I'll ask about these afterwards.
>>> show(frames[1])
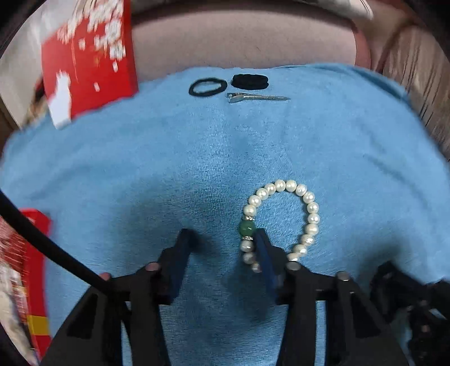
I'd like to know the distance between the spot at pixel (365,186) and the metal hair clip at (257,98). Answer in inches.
About 6.4 in.

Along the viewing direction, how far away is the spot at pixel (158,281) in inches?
Its depth is about 2.8 in.

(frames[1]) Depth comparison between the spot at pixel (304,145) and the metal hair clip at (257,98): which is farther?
The metal hair clip at (257,98) sits farther back.

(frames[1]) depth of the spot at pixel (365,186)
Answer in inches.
Estimated at 5.0 in.

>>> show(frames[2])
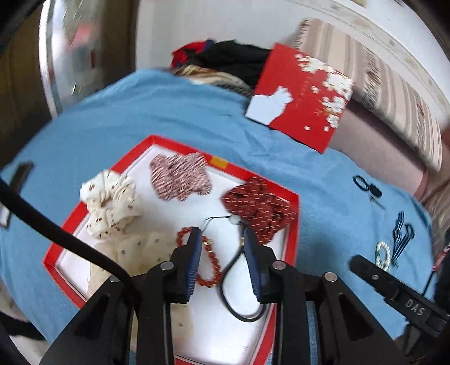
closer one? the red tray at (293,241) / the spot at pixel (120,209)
The spot at pixel (120,209) is closest.

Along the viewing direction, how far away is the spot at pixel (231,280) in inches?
6.9 in.

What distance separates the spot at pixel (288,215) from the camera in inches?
It's about 8.4 in away.

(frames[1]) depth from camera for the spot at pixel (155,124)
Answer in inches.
That's 7.3 in.

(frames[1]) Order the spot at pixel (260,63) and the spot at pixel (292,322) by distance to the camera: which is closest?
That's the spot at pixel (292,322).

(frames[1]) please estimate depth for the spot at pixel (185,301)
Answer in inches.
Somewhere near 3.7 in.

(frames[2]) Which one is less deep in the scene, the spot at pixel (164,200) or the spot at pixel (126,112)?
Closer: the spot at pixel (164,200)

